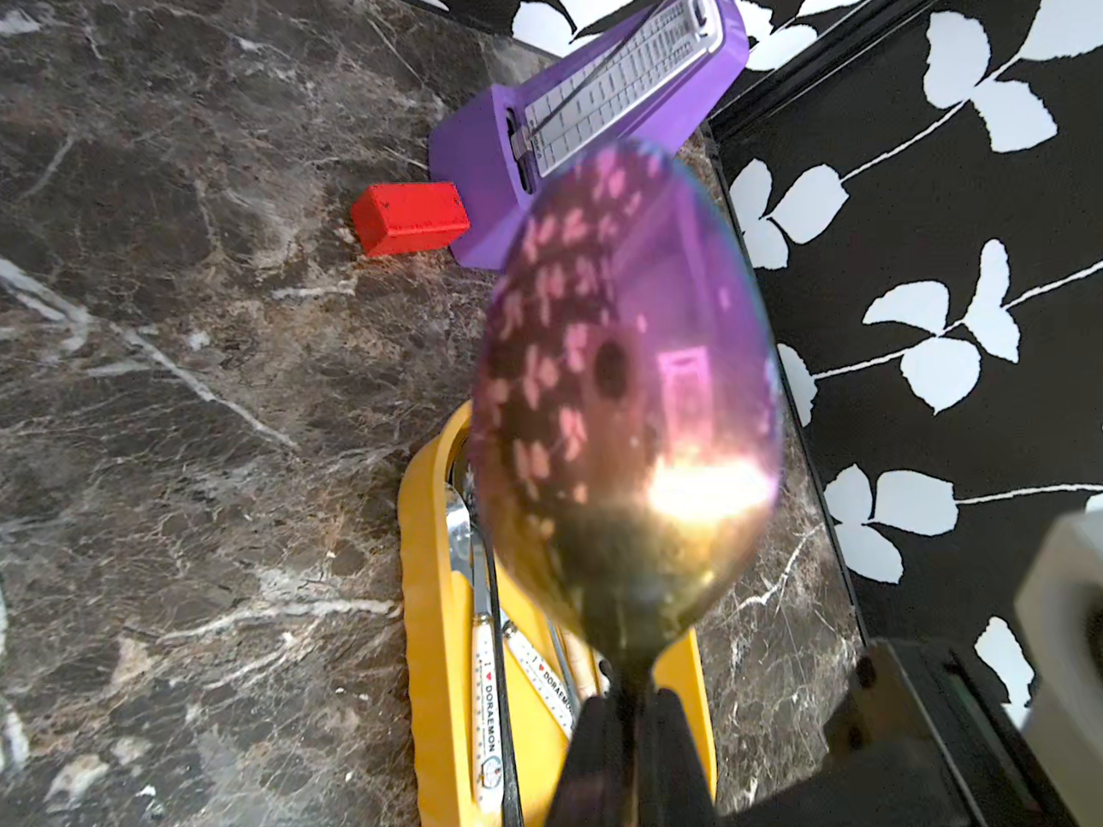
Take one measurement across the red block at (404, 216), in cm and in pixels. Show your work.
Physical span ≈ 6.4 cm
Edges: (353, 223), (465, 209)
Span in pixels = √((465 − 353)² + (223 − 209)²) = 113 px
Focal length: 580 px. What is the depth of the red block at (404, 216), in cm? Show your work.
Distance from the camera = focal length × physical span / span in pixels = 580 × 6.4 / 113 = 32.8 cm
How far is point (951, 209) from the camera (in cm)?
62.9
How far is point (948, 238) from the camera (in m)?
0.633
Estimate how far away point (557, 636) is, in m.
0.351
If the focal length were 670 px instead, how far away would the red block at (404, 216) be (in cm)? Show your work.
Distance from the camera = focal length × physical span / span in pixels = 670 × 6.4 / 113 = 37.9 cm
